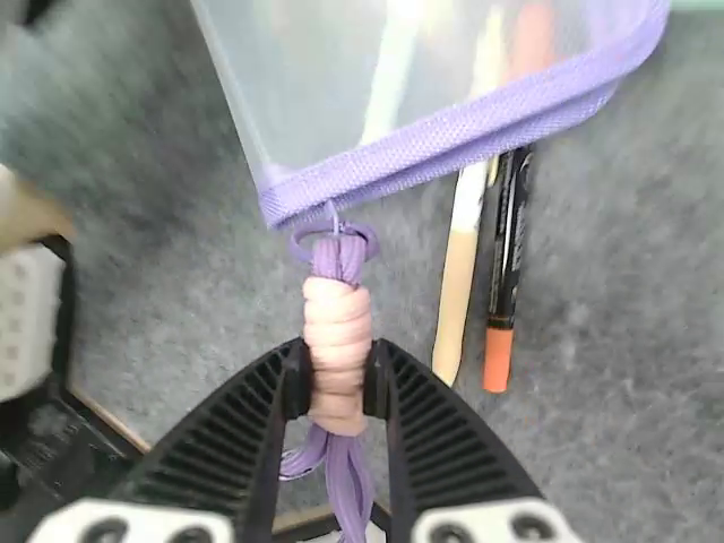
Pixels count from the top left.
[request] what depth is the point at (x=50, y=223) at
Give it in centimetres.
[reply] 19.8 cm.
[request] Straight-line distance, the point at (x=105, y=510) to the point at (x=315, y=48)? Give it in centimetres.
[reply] 16.5 cm.
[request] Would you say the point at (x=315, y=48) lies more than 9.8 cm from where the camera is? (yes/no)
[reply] Yes.
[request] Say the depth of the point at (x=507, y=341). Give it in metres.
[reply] 0.200 m.
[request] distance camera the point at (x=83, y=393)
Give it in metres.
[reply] 0.214 m.
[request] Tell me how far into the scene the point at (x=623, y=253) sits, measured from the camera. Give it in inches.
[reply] 8.0 in.
